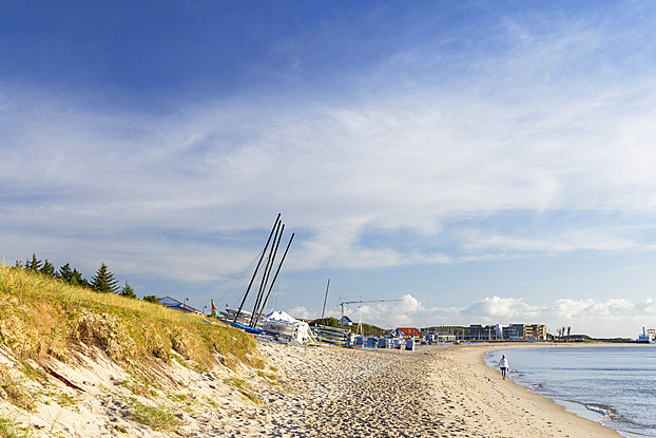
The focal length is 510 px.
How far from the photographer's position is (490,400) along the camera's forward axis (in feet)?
82.3

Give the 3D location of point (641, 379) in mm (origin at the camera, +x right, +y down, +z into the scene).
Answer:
(27037, 14173, 45930)

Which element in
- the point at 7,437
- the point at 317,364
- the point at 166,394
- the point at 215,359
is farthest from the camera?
the point at 317,364

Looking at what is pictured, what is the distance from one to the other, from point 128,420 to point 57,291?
636 cm

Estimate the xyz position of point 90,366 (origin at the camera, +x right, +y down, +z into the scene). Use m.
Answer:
(-5.97, 3.72, 12.09)

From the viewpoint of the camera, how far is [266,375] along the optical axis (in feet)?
76.7

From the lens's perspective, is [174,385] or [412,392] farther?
[412,392]

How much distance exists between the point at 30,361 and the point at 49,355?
92 cm

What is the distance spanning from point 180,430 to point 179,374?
14.0ft

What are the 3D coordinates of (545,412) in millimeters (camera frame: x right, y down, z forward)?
(9368, 8474, 22445)

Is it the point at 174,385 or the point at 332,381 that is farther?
the point at 332,381

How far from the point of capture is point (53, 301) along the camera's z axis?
43.6ft

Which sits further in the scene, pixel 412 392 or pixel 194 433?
pixel 412 392

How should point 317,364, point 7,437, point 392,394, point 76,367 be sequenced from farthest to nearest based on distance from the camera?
point 317,364 > point 392,394 > point 76,367 > point 7,437

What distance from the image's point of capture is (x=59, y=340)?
38.6ft

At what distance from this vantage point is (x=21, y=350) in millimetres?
10323

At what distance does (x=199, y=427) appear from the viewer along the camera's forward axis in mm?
12235

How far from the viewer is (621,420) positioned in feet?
73.4

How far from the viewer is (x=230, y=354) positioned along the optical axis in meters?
22.3

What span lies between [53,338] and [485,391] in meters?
25.3

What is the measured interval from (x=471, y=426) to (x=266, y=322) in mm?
54292

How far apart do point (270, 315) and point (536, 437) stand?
2338 inches

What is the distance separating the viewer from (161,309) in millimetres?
25757
